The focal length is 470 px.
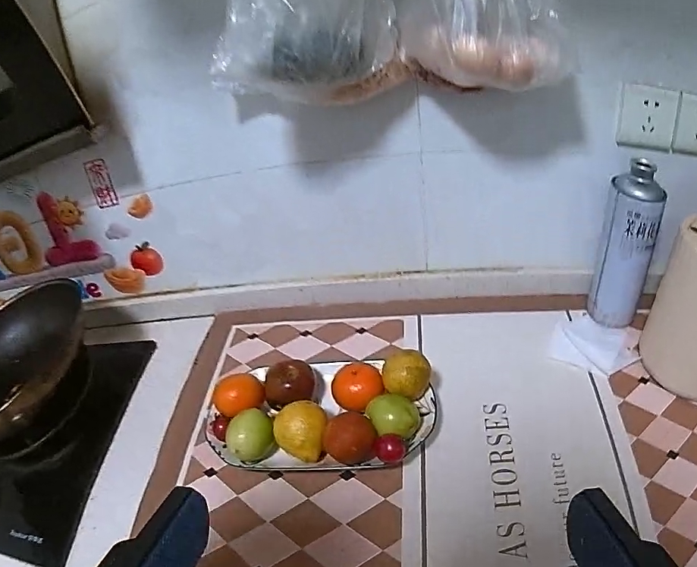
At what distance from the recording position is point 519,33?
39.3cm

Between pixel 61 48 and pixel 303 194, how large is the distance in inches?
16.23

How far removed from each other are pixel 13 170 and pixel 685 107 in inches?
35.94

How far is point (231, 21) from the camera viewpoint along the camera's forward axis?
1.267 ft

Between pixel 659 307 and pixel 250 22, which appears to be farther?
pixel 659 307

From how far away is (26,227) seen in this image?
2.256ft

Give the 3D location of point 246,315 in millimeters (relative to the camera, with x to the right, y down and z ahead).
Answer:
(-165, 48, 743)

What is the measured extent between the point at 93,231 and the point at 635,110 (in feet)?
2.682

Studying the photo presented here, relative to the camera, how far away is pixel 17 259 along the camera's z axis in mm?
732

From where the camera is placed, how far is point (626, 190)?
507mm

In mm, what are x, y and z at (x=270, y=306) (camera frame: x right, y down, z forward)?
(-124, 35, 741)

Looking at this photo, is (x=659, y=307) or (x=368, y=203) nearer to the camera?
(x=659, y=307)

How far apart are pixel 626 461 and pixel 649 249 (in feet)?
0.919

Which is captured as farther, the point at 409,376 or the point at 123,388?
the point at 123,388

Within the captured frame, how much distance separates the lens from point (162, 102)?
563 mm

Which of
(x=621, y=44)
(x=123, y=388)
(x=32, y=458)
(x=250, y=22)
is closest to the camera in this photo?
(x=250, y=22)

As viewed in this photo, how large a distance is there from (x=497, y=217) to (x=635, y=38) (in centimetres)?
32.4

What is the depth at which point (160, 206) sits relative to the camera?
0.660 m

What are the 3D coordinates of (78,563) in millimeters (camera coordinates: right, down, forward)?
(-330, 309, 411)

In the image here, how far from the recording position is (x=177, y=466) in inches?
20.39

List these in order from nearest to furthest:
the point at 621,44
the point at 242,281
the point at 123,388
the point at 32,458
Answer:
1. the point at 621,44
2. the point at 32,458
3. the point at 123,388
4. the point at 242,281

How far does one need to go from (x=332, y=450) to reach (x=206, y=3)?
1.773ft

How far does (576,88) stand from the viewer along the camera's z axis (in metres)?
0.504
